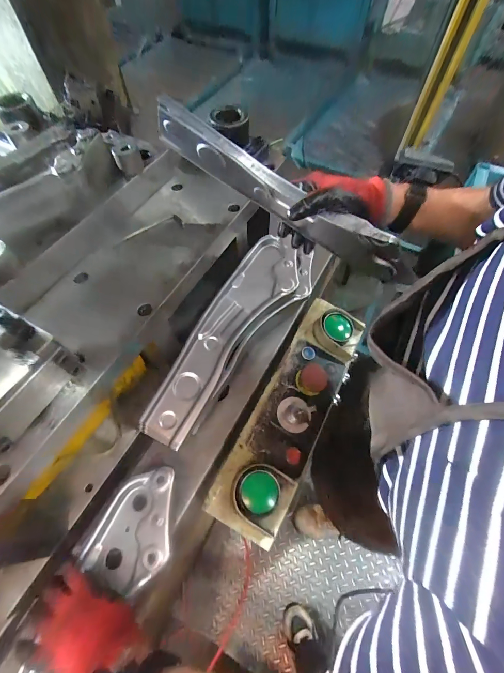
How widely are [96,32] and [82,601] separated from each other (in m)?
1.12

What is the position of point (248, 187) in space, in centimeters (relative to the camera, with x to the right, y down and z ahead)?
(-0.6, -22.9, 47.1)

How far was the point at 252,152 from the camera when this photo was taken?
22.68 inches

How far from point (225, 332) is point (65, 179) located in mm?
339

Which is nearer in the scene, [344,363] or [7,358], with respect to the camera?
[7,358]

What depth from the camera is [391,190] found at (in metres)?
0.42

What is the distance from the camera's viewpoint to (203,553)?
1.11 m

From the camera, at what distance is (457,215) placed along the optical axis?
0.42 m

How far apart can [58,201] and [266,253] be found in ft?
1.16

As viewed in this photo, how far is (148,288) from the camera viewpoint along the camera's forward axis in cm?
45.1

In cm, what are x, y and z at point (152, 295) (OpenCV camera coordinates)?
(-14.7, -6.0, 45.0)

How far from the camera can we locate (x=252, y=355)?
2.099 feet

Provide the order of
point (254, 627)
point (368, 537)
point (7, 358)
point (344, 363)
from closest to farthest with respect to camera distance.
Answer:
point (7, 358) < point (368, 537) < point (344, 363) < point (254, 627)

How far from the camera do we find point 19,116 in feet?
1.88

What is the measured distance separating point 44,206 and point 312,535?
1.24m

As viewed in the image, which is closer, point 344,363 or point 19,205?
point 19,205

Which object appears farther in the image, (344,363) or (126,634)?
(344,363)

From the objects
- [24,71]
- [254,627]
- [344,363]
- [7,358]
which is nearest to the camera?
[7,358]

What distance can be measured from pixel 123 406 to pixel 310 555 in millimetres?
984

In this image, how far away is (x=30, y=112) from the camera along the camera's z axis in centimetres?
60.1

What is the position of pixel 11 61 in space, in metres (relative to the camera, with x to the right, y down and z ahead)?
(-0.620, -0.710, 0.789)

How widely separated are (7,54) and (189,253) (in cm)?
84.0

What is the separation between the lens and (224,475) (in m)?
0.54
